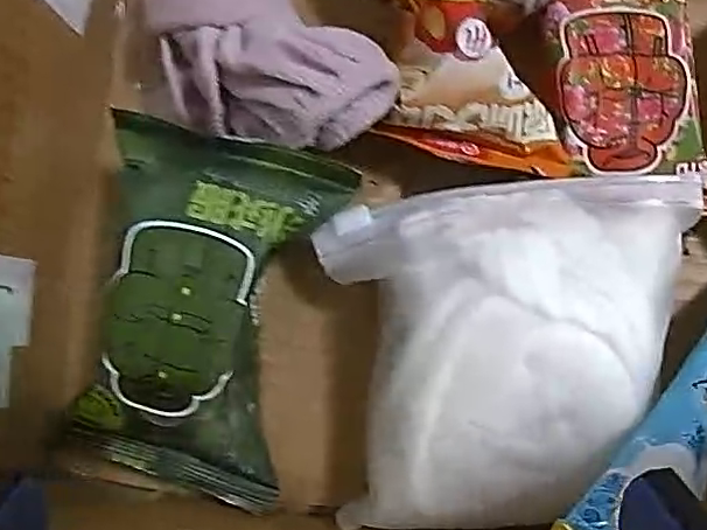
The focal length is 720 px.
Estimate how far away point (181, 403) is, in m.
0.211
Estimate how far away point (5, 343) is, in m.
0.215
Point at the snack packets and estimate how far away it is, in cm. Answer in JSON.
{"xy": [621, 65], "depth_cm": 22.7}
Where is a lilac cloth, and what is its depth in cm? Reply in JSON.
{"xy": [243, 33], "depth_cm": 21.7}
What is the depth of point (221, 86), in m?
0.223
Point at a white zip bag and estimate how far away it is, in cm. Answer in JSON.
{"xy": [510, 361], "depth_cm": 19.8}
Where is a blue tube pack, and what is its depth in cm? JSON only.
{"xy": [697, 397], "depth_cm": 18.6}
